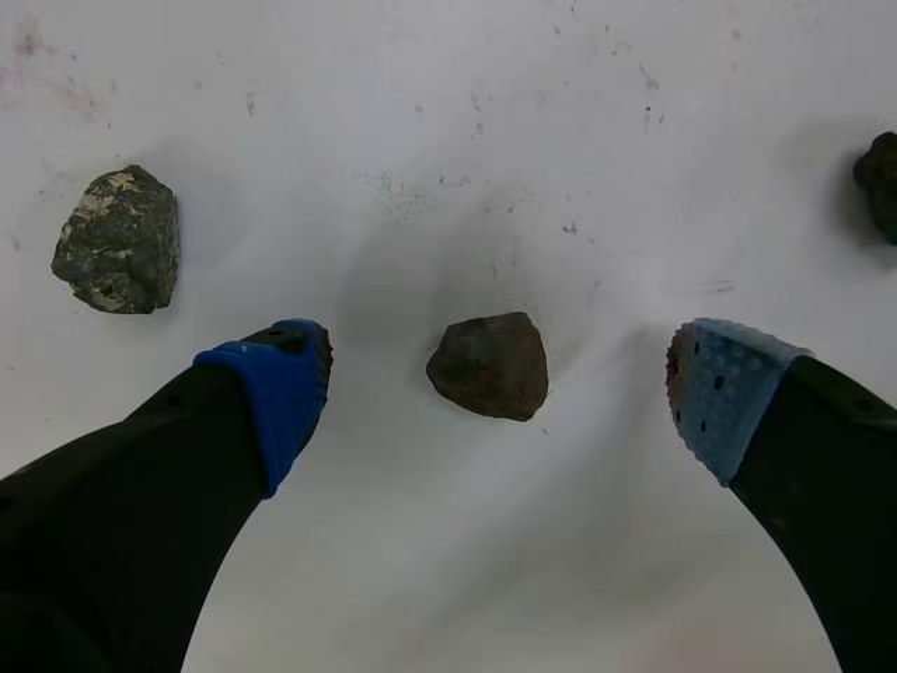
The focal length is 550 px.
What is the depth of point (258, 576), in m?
0.152
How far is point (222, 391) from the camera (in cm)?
8.6
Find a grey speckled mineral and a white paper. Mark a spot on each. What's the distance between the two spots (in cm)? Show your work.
Grey speckled mineral: pixel (115, 239), depth ~ 9.8 cm
White paper: pixel (463, 112), depth ~ 10.6 cm
Gap in the image plane ~ 6.8 cm
Depth gap = 10.6 - 9.8 = 0.8 cm
Straight-line distance = sqrt(gap in the image plane**2 + depth gap**2) = sqrt(6.8**2 + 0.8**2) = 6.8 cm
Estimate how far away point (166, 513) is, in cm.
7.6
